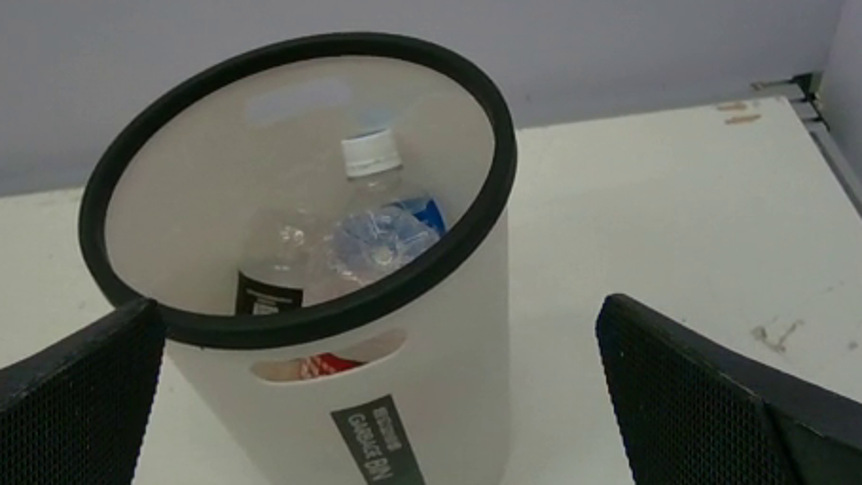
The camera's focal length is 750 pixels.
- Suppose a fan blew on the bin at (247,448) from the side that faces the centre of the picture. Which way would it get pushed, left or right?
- left
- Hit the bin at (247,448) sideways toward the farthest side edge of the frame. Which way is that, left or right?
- right
